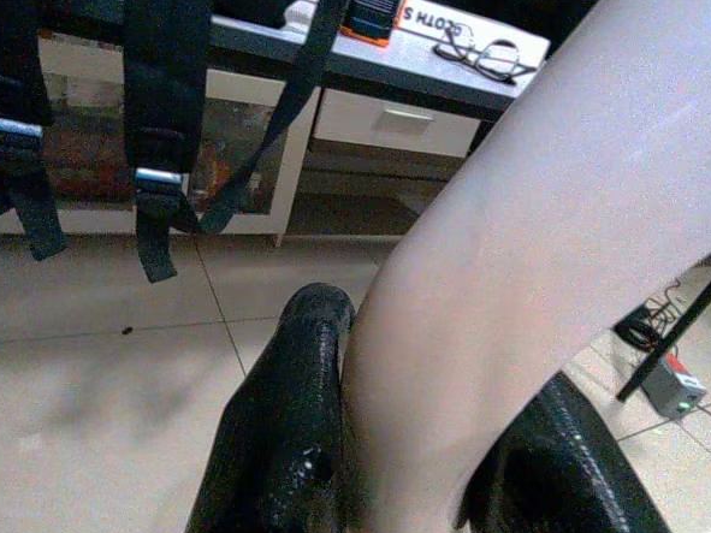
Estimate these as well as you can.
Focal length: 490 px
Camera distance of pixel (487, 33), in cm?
approximately 82.9 centimeters

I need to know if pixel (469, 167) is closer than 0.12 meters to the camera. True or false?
true

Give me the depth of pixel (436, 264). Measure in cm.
approximately 5.8 centimeters

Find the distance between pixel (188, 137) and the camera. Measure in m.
approximately 0.315 meters

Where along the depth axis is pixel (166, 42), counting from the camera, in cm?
approximately 27.1 centimeters

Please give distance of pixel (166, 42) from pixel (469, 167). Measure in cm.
approximately 26.9 centimeters

